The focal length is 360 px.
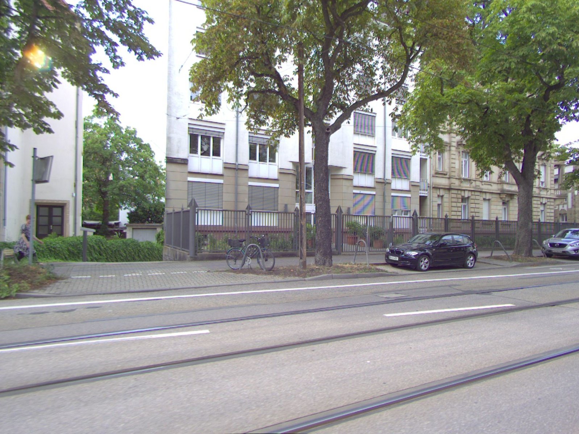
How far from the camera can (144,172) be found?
34.3m

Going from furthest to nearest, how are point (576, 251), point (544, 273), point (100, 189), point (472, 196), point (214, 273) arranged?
point (100, 189)
point (472, 196)
point (576, 251)
point (544, 273)
point (214, 273)

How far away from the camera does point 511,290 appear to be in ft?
27.7

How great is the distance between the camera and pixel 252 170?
22303 millimetres

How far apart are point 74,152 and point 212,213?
11.9m

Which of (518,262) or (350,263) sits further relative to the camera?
(518,262)

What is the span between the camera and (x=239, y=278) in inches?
400

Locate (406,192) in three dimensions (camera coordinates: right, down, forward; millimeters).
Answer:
(9299, -1828, 29014)

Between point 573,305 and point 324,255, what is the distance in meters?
6.74

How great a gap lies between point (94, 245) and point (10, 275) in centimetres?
1128

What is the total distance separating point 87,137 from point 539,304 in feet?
116

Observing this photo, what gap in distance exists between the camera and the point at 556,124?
16.7 metres

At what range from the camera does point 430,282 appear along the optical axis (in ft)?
30.8

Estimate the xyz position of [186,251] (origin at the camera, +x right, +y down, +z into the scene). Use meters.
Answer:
(-4.22, 1.35, 14.38)

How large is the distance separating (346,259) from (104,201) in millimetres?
30956

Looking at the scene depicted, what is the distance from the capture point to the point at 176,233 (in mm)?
16526

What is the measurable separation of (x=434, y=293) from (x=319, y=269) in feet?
14.1

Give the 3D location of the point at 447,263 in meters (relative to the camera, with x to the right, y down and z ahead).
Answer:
(6.68, 1.89, 15.52)

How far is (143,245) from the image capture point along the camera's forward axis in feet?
83.8

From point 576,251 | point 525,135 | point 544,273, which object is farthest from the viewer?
point 576,251

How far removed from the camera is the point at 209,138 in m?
20.9

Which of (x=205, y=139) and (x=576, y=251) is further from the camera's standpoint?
(x=205, y=139)

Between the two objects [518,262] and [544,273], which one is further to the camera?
[518,262]
